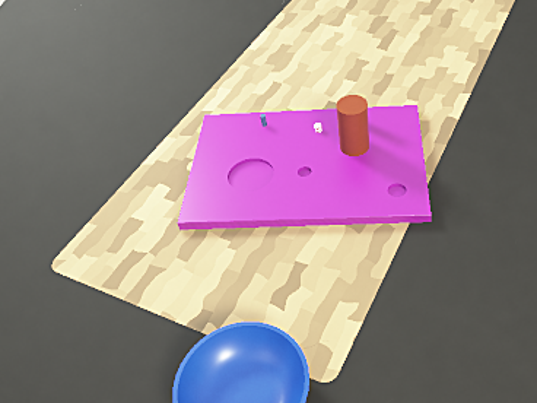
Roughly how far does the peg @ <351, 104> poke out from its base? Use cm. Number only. 5.0
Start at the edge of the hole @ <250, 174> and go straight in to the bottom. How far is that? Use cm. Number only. 0.4
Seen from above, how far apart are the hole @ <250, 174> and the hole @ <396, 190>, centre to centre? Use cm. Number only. 13.3
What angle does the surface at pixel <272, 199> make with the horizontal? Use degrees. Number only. 0
